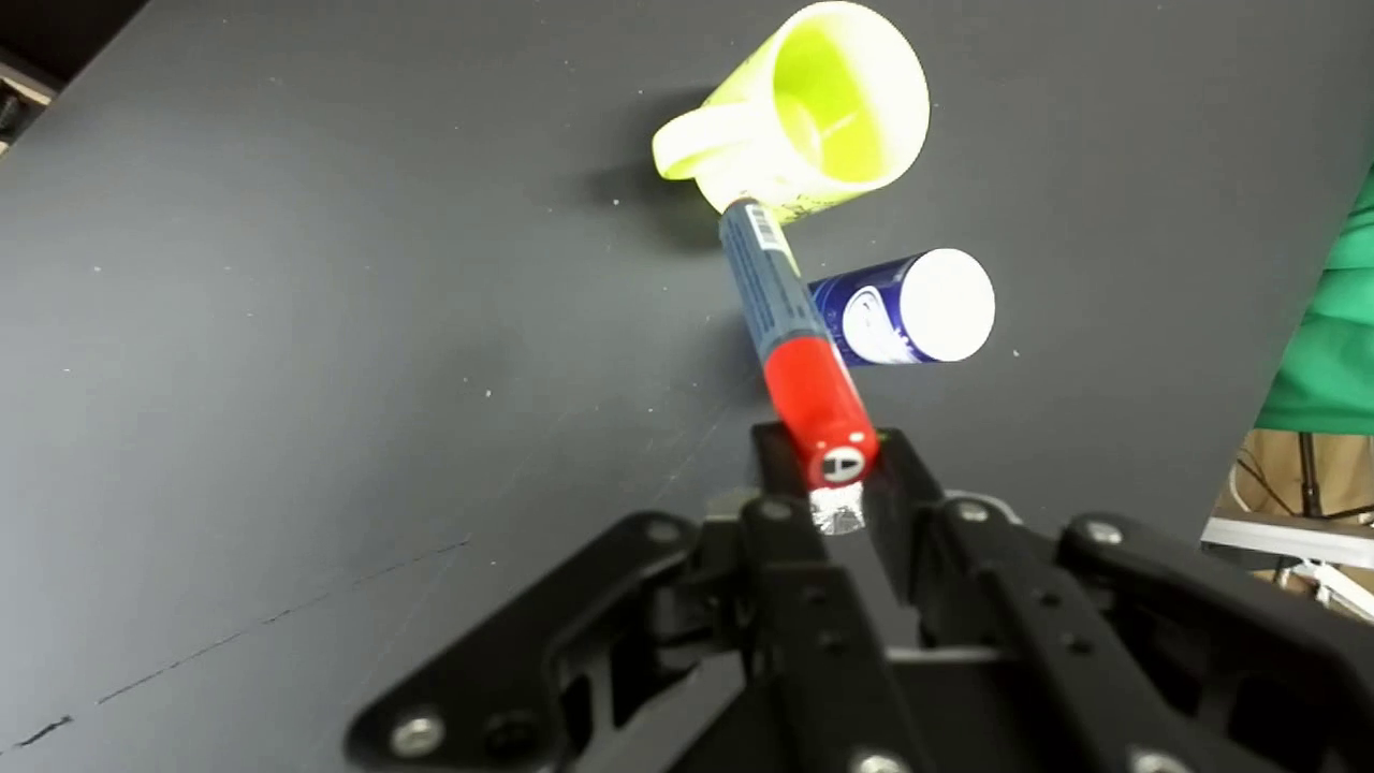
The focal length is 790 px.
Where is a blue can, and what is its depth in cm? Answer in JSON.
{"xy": [908, 309], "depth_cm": 36.1}
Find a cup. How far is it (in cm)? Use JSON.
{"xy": [765, 127], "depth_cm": 34.1}
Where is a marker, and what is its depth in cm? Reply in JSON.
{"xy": [818, 404], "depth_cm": 16.4}
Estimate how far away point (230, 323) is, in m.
0.351
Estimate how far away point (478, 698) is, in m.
0.087
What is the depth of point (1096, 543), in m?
0.118
